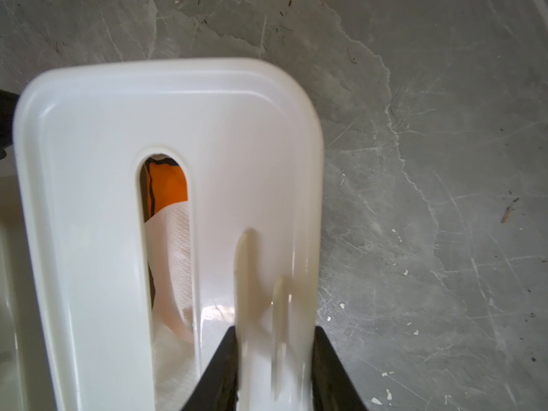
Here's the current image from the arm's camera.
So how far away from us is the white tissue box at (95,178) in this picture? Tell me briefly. Around 0.106 m.
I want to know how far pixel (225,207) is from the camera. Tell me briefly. I'd estimate 0.094 m.
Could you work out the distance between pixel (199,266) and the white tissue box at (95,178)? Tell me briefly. It's about 0.063 m.
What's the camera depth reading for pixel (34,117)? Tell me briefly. Depth: 0.098 m.
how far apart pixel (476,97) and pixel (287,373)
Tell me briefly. Roughly 0.204 m.
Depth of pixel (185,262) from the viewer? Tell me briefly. About 0.112 m.
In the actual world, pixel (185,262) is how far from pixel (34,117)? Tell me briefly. Just about 0.087 m.
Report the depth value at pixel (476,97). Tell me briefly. Maybe 0.164 m.
